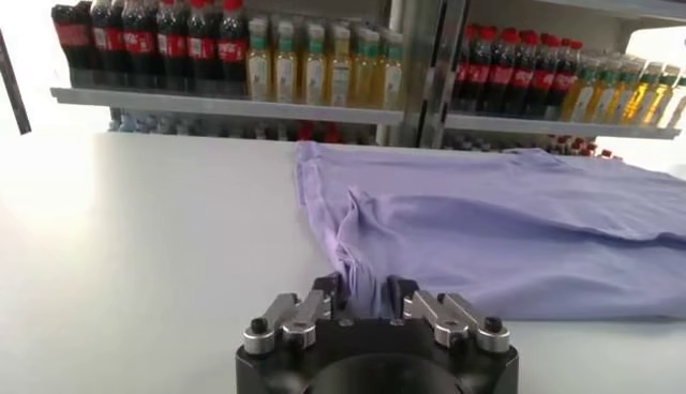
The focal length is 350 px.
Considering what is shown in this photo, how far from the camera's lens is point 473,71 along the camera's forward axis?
91.5 cm

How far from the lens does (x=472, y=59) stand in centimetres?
91.1

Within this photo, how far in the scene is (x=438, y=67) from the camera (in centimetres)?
87.7

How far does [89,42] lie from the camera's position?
2.545 ft

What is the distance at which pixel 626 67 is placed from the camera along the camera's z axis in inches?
40.63

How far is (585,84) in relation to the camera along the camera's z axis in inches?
40.19

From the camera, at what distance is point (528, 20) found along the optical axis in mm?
1153

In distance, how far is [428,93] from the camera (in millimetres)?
914

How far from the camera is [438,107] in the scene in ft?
2.989
